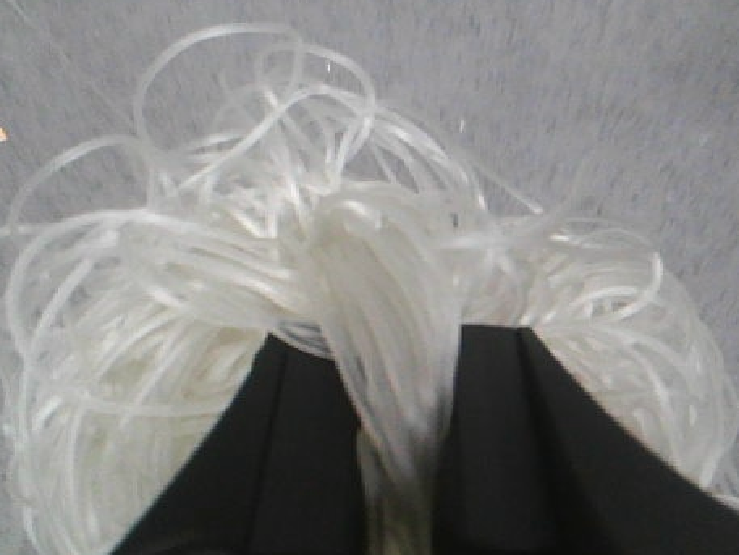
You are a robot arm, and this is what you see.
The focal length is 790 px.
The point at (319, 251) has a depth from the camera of 125 mm.
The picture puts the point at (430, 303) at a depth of 110 mm.
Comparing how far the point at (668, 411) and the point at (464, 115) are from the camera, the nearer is the point at (668, 411).
